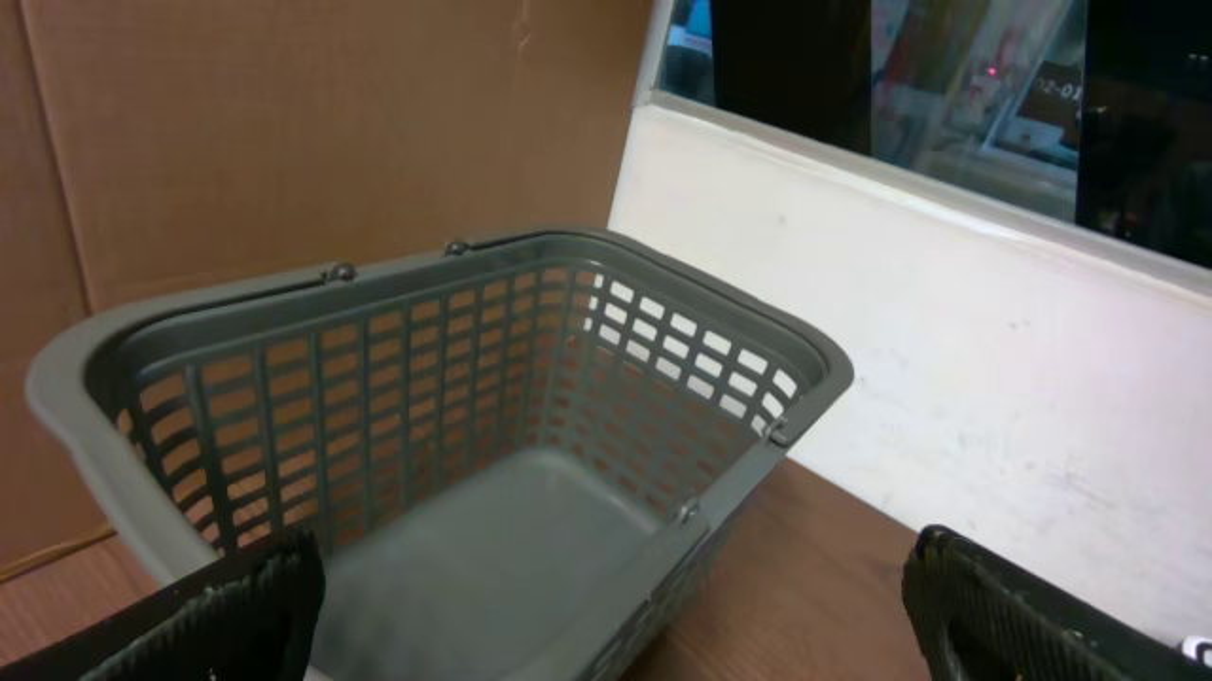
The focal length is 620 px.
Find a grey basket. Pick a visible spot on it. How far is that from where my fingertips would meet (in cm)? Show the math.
Where the fingertips would meet: pixel (605, 559), depth ≈ 9.5 cm
Grey basket: pixel (516, 405), depth ≈ 62.3 cm
Ahead = object depth − fingertip depth = 62.3 − 9.5 = 52.8 cm
Right of the fingertips ≈ -9.5 cm
Down from the fingertips ≈ 3.1 cm
Distance = √(ahead² + right² + down²) = √(52.8² + (-9.5)² + 3.1²) = 53.7 cm
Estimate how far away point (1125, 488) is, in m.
0.596
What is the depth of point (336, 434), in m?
0.445
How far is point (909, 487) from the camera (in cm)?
72.8
